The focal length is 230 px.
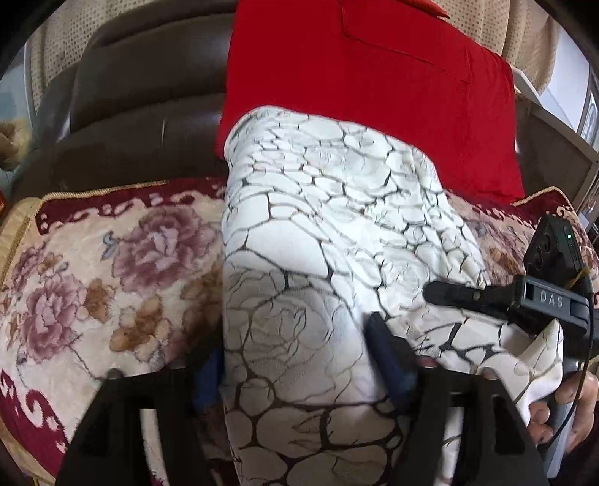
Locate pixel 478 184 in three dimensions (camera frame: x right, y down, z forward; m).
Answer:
(0.435, -0.150, 0.430)

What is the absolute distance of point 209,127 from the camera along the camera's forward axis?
34.3 cm

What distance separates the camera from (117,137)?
31.8 centimetres

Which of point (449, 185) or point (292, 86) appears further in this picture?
point (449, 185)

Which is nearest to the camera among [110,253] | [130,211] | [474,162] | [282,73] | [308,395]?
[308,395]

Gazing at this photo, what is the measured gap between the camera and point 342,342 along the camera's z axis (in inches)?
3.25

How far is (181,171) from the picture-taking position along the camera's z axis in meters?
0.355

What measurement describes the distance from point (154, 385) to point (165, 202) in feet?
0.967

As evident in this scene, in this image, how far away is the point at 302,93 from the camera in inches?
14.18

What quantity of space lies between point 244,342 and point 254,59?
0.459 m

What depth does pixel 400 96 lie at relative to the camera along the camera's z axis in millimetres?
387

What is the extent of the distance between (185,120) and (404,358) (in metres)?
0.444

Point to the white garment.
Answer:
[323, 269]

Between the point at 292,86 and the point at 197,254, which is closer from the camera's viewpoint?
the point at 197,254

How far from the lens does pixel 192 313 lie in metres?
0.181

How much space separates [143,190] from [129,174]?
3.01 inches

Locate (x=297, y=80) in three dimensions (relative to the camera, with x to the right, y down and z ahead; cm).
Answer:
(-0.3, -30.2, 35.3)

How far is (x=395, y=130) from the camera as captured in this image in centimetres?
40.2
